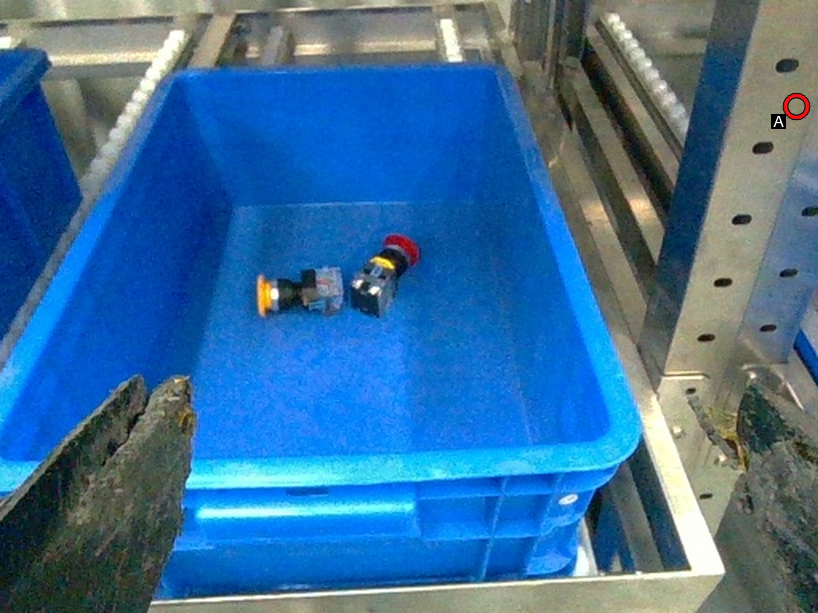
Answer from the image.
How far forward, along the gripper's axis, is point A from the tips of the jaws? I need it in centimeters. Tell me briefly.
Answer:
Roughly 27.2 cm.
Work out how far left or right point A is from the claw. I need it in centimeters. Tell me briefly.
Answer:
Estimate: 20.5 cm right.
